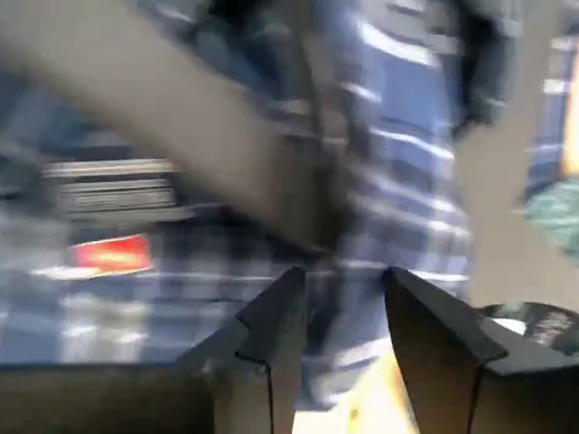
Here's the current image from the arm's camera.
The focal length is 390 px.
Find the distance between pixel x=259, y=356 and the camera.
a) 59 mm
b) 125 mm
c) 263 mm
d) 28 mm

a) 59 mm

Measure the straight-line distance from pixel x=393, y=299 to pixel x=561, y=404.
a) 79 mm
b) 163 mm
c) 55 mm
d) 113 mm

c) 55 mm

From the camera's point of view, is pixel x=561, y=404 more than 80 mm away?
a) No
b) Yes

a) No

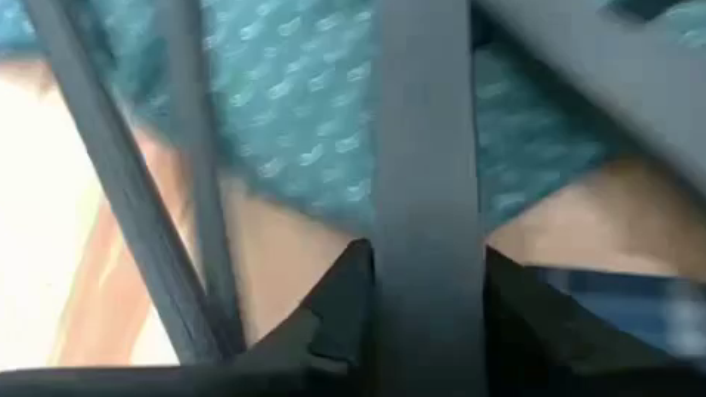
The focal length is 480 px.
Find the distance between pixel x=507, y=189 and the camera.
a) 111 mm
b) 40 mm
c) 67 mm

a) 111 mm

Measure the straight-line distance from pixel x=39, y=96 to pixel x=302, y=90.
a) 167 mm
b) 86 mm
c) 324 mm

b) 86 mm

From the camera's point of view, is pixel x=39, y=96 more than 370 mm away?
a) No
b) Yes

a) No

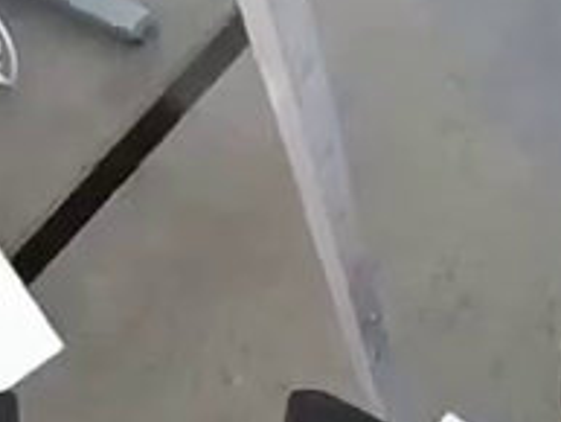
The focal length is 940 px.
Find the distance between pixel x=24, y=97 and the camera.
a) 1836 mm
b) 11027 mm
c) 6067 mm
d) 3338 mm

a) 1836 mm

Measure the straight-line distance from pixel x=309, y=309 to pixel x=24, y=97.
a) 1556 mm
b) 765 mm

b) 765 mm

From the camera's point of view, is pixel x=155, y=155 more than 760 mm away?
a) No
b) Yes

b) Yes

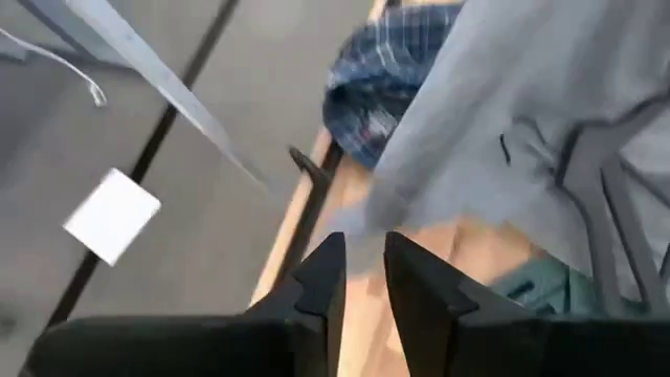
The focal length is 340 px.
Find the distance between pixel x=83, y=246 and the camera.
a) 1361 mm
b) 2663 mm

a) 1361 mm

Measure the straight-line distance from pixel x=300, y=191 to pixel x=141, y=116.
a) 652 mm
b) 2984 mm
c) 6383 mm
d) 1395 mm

d) 1395 mm

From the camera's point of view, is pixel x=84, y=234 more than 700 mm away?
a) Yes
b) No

a) Yes

